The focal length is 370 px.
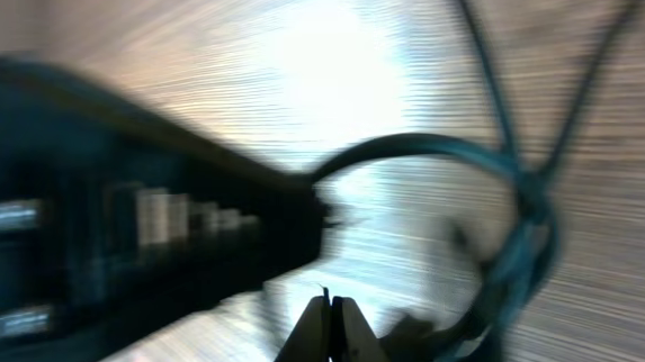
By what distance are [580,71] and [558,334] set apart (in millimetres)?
117

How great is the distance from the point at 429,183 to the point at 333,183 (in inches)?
2.55

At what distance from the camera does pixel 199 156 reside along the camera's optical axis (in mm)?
77

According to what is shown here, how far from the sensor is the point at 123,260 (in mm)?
77

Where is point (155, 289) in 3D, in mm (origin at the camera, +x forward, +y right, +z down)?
(79, -36, 23)

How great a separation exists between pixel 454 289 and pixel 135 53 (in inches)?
15.54

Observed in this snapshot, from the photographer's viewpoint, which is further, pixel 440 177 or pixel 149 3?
pixel 149 3

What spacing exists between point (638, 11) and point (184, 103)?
0.325 metres

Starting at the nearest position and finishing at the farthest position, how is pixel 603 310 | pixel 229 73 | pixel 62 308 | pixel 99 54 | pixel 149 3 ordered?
pixel 62 308
pixel 603 310
pixel 229 73
pixel 149 3
pixel 99 54

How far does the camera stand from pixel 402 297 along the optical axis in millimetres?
208

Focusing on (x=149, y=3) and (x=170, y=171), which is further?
(x=149, y=3)

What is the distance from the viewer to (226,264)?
0.274 ft

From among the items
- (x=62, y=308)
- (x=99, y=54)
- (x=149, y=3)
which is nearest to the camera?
(x=62, y=308)

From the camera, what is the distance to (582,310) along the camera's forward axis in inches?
6.07

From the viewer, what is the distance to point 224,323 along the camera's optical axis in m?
0.313

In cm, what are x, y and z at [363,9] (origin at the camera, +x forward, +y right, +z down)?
(21.9, 2.5, -10.4)

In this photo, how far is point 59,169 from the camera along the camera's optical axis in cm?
6.6

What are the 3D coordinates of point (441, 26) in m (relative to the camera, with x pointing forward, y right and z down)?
(0.190, 0.063, -0.082)

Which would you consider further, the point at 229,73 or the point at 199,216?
the point at 229,73

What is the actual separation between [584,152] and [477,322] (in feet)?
0.311

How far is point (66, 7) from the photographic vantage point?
0.519 m

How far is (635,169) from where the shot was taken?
5.58 inches

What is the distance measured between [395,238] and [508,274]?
0.062m
